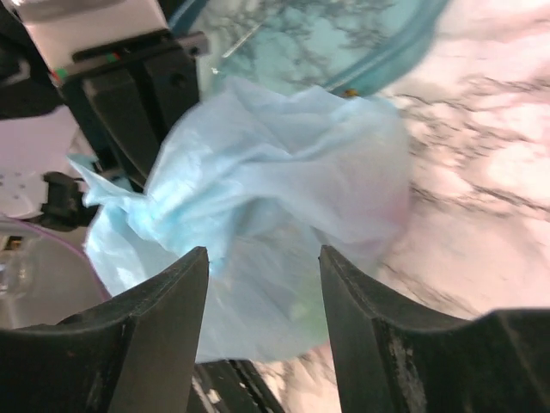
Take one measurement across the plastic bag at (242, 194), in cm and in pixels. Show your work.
Real size ≈ 21.4 cm
Endpoints: (241, 80), (245, 358)
Size in the image = sqrt((245 - 241)^2 + (358 - 80)^2) = 278 px
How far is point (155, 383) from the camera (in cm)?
8.3
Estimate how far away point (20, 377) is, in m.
0.044
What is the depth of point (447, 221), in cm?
30.0
